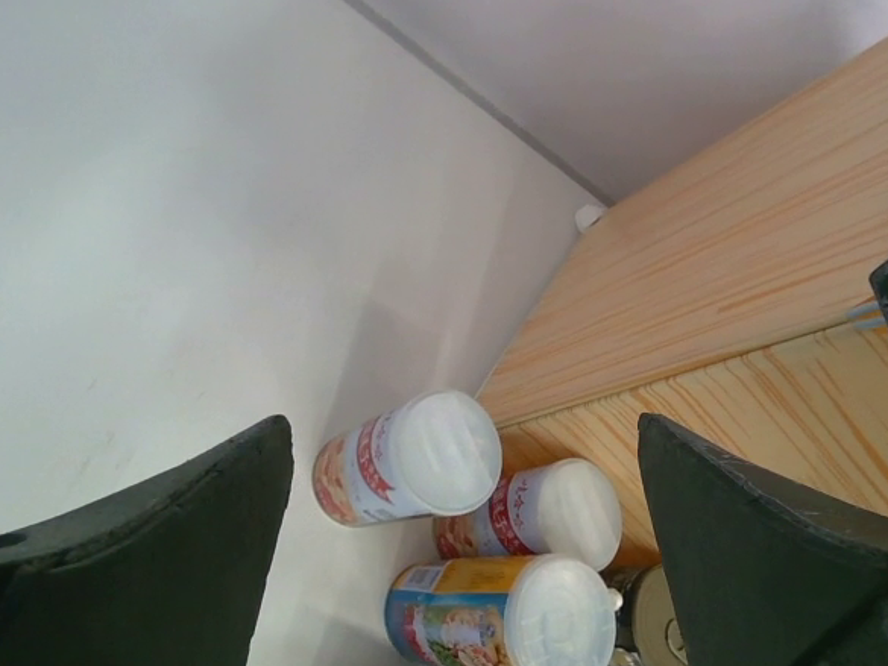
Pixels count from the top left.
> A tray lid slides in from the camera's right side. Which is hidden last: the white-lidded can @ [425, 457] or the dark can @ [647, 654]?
the white-lidded can
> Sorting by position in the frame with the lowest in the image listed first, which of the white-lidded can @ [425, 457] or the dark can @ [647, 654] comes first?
the dark can
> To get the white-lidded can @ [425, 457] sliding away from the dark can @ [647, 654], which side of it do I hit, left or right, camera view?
right
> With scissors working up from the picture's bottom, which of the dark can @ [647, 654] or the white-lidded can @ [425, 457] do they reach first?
the dark can
